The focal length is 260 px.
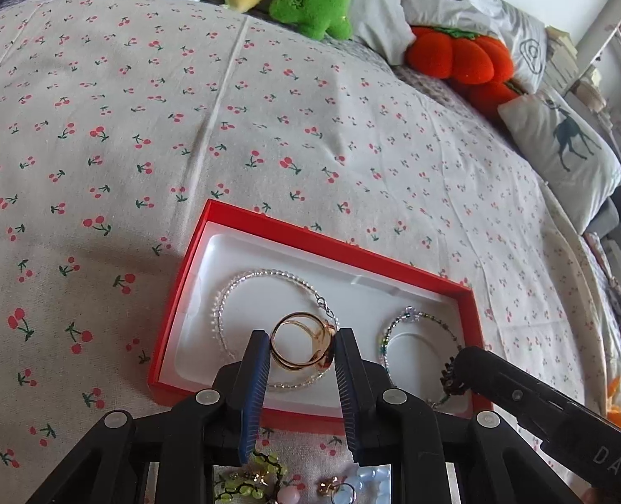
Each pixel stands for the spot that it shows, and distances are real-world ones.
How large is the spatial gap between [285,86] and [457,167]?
0.267m

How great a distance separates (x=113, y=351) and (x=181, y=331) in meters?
0.049

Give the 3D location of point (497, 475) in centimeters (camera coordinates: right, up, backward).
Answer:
(4.0, -4.8, -4.3)

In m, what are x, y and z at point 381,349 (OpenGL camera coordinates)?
(0.040, -0.055, -0.163)

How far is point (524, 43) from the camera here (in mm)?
683

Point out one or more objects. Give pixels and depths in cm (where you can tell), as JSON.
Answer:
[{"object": "green beaded bracelet", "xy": [414, 316]}, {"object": "red box", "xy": [189, 266], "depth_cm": 12.8}, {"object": "green bead charm", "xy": [247, 480], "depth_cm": 12.4}, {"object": "pearl bracelet", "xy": [237, 281]}, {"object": "gold ring", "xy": [301, 343]}]

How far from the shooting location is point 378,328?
0.170 meters

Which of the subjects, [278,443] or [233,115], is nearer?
[278,443]

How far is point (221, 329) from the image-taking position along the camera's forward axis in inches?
5.21

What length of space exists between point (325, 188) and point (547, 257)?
0.439m

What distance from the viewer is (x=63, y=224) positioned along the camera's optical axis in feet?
0.467

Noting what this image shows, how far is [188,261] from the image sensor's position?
12.2 cm

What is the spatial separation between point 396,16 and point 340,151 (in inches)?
21.55

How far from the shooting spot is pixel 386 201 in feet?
0.912

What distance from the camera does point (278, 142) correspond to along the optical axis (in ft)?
0.833

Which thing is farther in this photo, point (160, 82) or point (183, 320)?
point (160, 82)

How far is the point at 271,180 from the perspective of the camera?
0.232 meters
